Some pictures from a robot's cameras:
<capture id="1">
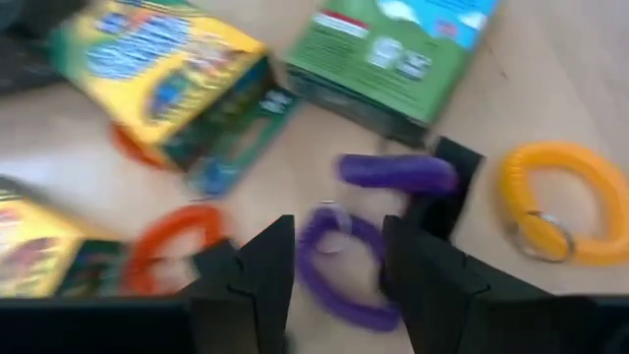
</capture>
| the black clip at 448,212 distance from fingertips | 4 cm |
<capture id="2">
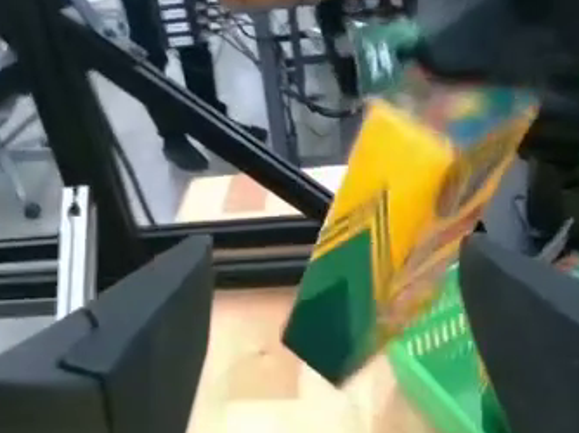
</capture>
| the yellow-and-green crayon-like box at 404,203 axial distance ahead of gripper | 5 cm |
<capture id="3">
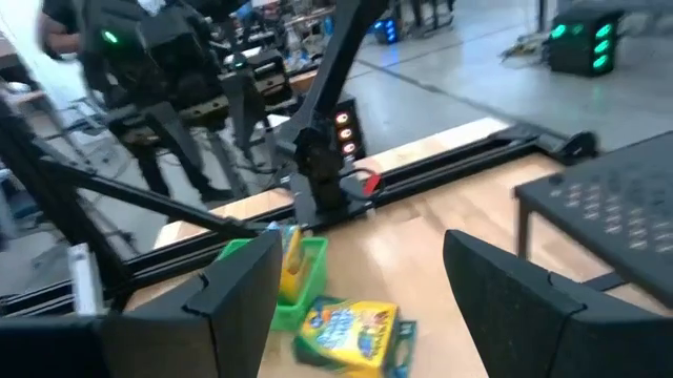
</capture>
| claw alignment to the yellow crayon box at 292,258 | left 6 cm; down 16 cm |
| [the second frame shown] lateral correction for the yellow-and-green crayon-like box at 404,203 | right |
